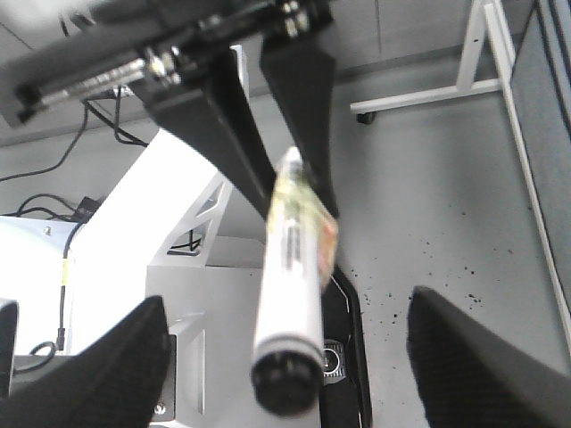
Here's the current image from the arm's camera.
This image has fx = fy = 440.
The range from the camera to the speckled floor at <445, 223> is 1074 mm.
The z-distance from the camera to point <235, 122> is 145 mm.
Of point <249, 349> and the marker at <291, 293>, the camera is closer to the marker at <291, 293>.
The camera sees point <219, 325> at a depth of 627 mm.
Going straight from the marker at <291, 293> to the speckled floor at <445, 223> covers 1051 mm.
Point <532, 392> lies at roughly 69 mm from the camera.
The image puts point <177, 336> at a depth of 398 mm.
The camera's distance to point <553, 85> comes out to 527 mm.
